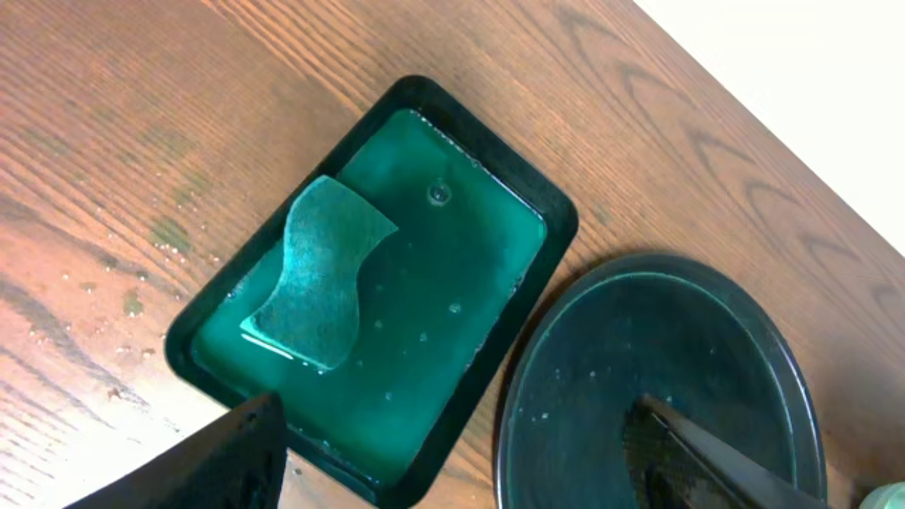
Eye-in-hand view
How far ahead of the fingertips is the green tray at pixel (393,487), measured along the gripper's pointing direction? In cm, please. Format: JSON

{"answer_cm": 14.4}

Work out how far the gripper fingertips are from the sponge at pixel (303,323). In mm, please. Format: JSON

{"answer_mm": 218}

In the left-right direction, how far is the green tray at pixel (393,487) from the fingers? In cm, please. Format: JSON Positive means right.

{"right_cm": -4.2}

